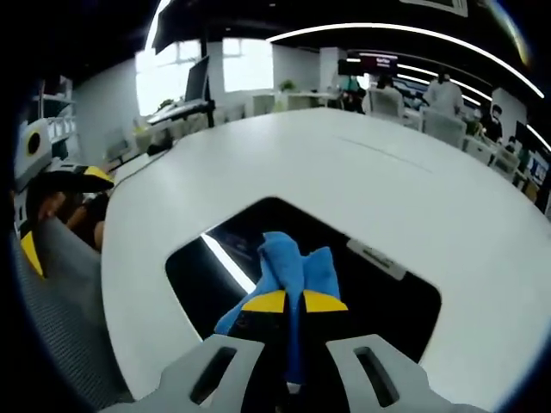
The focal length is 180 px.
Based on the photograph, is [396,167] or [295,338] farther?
[396,167]

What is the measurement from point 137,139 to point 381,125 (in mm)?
2741

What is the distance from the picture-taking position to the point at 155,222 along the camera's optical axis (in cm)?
20.5

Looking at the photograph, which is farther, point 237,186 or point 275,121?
point 275,121

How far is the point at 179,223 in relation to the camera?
0.668ft

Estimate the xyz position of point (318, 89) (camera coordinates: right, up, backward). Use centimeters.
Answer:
(115.1, 423.1, -521.4)

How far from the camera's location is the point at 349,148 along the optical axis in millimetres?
391

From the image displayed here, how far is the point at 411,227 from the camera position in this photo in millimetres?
185

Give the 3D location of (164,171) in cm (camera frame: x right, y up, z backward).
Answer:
(-26.7, 8.8, -33.6)

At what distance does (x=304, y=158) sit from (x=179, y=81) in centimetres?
460.3

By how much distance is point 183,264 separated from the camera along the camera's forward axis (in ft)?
0.49

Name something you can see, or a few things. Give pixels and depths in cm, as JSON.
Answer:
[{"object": "white table", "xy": [344, 180], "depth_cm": 27.1}]

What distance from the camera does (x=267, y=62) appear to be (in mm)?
3962

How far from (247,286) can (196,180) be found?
22.8 cm

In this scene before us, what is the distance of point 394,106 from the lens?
4.757 feet

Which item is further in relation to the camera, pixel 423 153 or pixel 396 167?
pixel 423 153

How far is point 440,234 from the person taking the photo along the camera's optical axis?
171 mm

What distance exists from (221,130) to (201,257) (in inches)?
22.27
